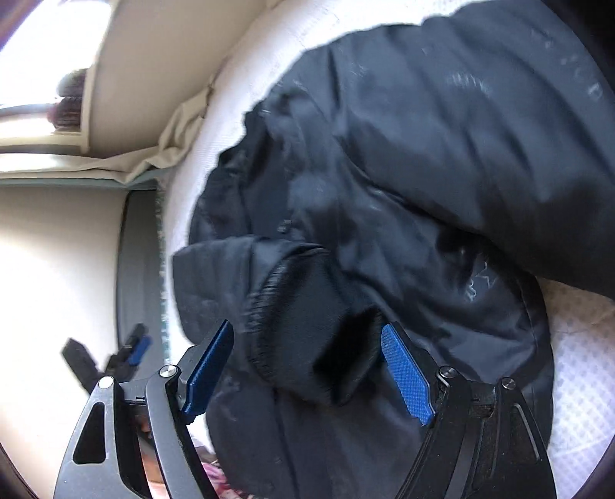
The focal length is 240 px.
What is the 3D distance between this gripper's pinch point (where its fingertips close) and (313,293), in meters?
0.02

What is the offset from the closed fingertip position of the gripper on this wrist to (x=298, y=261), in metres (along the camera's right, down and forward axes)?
(-0.005, -0.037, 0.003)

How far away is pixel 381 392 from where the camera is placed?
0.11 metres

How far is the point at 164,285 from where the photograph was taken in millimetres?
889

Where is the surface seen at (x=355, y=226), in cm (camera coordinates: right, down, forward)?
(3.0, -2.1, 13.7)

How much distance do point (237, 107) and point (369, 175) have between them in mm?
428

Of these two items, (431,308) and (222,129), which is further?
(222,129)

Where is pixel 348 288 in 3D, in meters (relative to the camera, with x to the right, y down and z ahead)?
(0.025, 0.015, 0.133)

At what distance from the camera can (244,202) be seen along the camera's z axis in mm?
290

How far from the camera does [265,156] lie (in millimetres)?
251

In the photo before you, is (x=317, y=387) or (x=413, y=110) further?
(x=317, y=387)

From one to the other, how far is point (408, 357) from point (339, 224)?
9.5 cm

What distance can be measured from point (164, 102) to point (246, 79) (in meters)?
0.52

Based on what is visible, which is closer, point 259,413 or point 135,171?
point 259,413

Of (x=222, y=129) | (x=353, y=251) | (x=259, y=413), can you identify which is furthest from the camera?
(x=222, y=129)

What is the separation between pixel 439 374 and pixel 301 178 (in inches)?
7.14

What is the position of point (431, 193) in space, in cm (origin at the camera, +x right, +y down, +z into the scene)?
(4.6, -2.5, 7.5)

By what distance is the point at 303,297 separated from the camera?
0.13 meters

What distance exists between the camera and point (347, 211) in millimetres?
141

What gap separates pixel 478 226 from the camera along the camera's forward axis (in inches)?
2.52

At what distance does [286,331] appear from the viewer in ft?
0.41

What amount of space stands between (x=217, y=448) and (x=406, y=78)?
0.49 m

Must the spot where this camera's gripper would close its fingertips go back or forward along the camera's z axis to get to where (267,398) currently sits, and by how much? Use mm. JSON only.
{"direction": "forward", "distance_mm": 83}

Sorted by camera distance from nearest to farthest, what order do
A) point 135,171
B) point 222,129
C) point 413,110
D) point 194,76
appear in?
1. point 413,110
2. point 222,129
3. point 194,76
4. point 135,171

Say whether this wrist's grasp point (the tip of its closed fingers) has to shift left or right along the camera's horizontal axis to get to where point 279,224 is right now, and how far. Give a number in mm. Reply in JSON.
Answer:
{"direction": "left", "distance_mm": 26}

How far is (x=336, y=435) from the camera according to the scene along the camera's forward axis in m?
0.13

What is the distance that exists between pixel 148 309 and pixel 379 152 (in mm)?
1090
